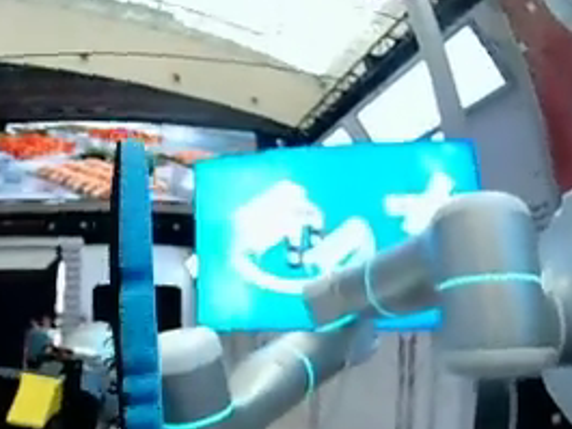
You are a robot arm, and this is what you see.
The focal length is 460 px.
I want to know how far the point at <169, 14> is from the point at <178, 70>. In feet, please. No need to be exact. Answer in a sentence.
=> I'd say 3 feet.
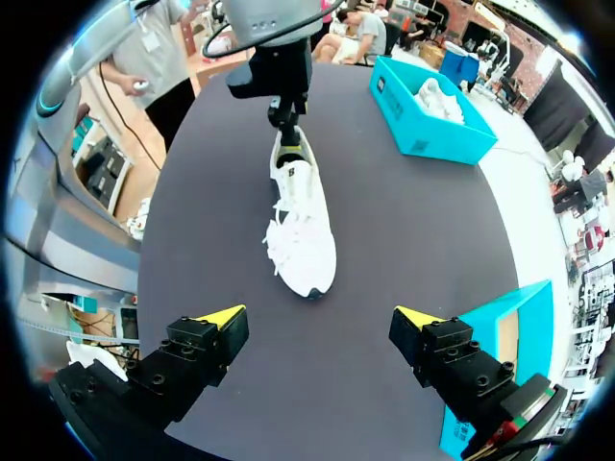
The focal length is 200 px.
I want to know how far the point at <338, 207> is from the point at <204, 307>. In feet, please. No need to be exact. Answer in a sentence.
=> I'd say 1 foot.
